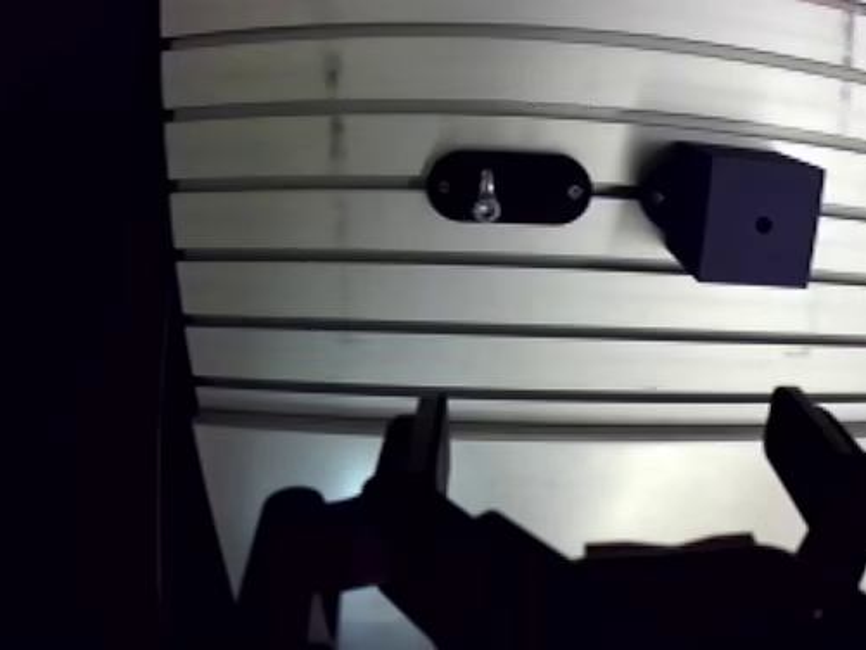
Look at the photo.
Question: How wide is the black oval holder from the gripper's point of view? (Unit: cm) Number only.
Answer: 4.6

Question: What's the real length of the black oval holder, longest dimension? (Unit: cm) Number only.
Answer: 10.6

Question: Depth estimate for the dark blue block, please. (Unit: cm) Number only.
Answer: 35.7

